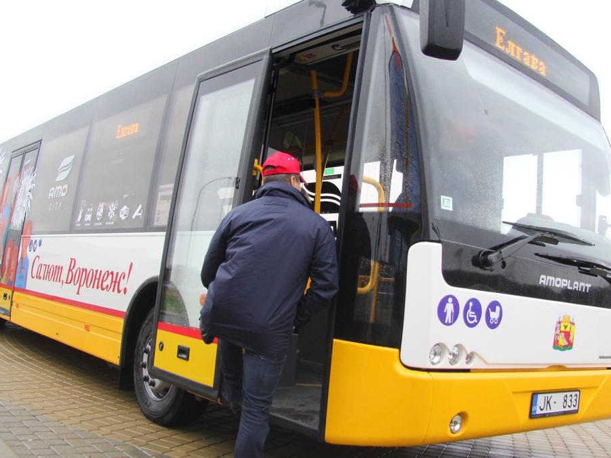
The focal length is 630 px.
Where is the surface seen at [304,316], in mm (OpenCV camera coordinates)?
(-7, 455, 3264)

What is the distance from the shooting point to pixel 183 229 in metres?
4.69

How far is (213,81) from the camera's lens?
4.85m

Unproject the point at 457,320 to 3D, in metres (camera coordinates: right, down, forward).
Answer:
(0.78, 0.47, 3.21)

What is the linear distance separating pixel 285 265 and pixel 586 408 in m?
2.23

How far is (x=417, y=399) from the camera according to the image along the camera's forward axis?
303 centimetres

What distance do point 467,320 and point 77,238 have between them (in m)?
4.75

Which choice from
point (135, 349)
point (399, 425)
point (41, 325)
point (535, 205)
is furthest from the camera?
point (41, 325)

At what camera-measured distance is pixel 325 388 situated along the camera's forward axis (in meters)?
3.25

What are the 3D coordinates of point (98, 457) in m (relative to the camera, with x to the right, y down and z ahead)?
(-1.34, 1.48, 4.09)

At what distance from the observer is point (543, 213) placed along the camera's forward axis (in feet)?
12.7

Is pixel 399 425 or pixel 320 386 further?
pixel 320 386

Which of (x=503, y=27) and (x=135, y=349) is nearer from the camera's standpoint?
(x=503, y=27)

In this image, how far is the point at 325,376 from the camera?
326cm

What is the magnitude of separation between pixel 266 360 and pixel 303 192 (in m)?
0.99

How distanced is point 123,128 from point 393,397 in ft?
14.6

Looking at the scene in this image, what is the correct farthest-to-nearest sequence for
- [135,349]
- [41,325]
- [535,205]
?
[41,325] > [135,349] > [535,205]

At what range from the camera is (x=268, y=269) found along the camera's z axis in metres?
3.16

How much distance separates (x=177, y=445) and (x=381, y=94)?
286 cm

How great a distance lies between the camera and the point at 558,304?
374 centimetres

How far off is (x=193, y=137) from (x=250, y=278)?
206 centimetres

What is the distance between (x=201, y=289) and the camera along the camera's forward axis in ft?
14.1

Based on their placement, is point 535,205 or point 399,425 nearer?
point 399,425
